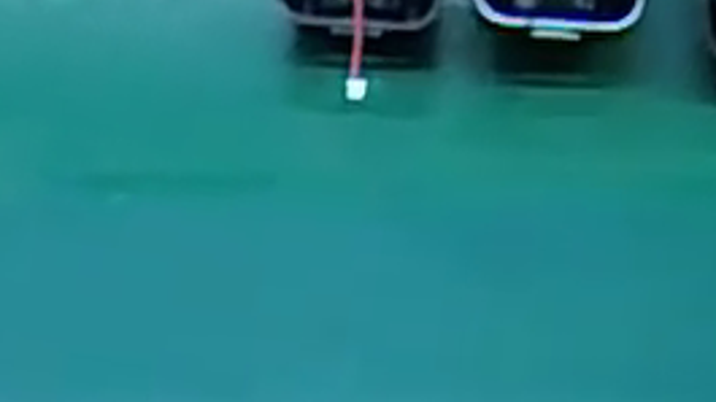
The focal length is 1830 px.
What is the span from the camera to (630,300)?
0.439 m

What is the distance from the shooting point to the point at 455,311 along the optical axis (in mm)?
429

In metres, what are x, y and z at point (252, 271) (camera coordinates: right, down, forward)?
(-0.025, 0.017, 0.437)

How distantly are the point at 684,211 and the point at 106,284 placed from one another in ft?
0.463

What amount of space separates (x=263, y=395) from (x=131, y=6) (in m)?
0.128

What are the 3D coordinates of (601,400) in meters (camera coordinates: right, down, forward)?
(0.056, 0.046, 0.421)

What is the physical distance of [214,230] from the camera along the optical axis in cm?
44.3

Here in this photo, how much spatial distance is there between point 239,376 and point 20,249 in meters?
0.063

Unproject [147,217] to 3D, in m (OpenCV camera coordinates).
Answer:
(-0.051, 0.004, 0.444)

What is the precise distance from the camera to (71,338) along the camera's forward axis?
1.380ft

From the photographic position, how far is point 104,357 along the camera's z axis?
41.8 centimetres

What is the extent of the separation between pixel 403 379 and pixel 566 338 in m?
0.041

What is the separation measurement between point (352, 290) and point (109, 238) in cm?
5.9

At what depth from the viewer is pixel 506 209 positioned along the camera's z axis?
1.474 feet

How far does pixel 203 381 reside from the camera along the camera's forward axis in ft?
1.361

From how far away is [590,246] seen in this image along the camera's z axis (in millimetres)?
443

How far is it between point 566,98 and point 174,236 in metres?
0.109

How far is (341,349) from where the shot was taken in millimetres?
423
